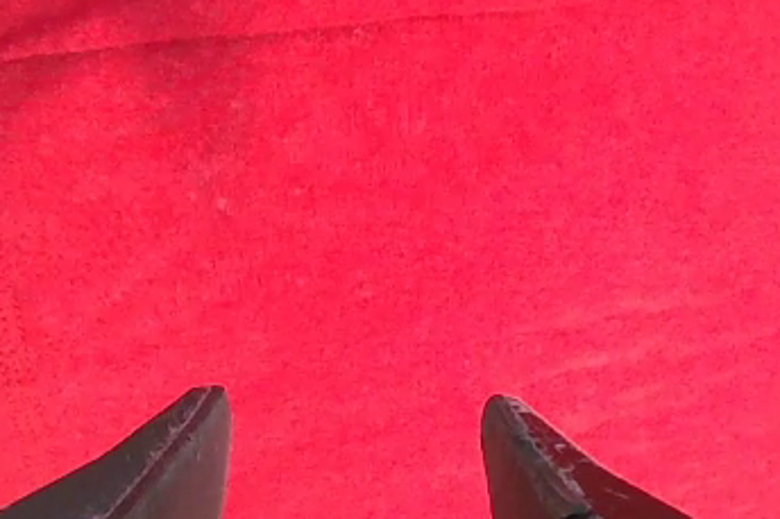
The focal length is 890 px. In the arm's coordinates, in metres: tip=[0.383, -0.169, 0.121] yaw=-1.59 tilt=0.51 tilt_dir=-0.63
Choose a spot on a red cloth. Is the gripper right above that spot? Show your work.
Red cloth: at (366, 84)
Spot straight below the gripper: (241, 204)
Offset right in the picture: about 0.034 m
Offset up in the picture: about 0.031 m
Picture right, in the arm's axes = (cos(yaw), sin(yaw)) = (cos(-1.59), sin(-1.59)) = (-0.019, -1.000)
Picture up, in the arm's axes = (-sin(yaw), cos(yaw)) = (1.000, -0.019)
Move = offset right * picture right + offset up * picture up = 0.034 * (-0.019, -1.000) + 0.031 * (1.000, -0.019) = (0.030, -0.035) m
New position = tip + move = (0.383, -0.169) + (0.030, -0.035) = (0.413, -0.204) m
Length of the move = sqrt(0.030^2 + (-0.035)^2) = 0.046 m
Lined up (within 0.02 m)? 0.046 >= 0.02, so no
